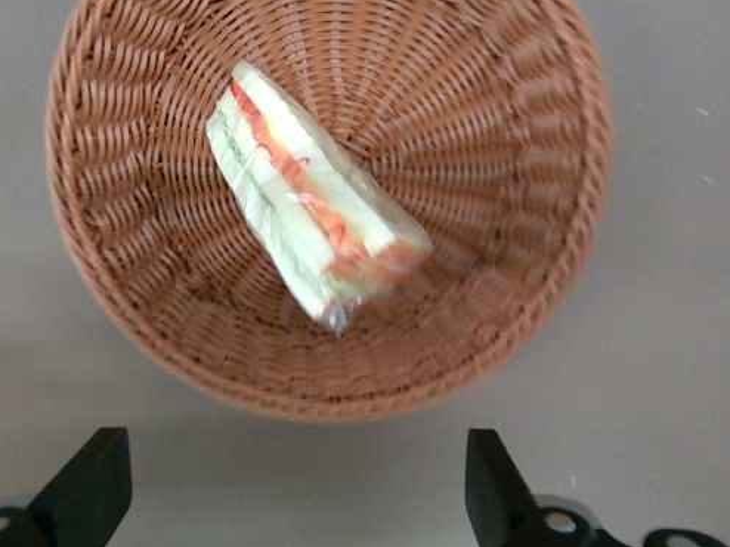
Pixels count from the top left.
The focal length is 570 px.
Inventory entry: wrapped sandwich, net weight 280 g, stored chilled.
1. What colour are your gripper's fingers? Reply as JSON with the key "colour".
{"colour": "black"}
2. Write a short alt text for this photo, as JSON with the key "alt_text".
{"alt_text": "A plastic-wrapped sandwich in a woven basket on a grey surface, with two black gripper fingers at the bottom edge"}
3. how about point (624, 244), is it farther than 20 centimetres from the camera
Reply YES or NO.
YES
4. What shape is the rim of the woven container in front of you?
The rim is round.
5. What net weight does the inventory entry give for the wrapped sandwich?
280 g
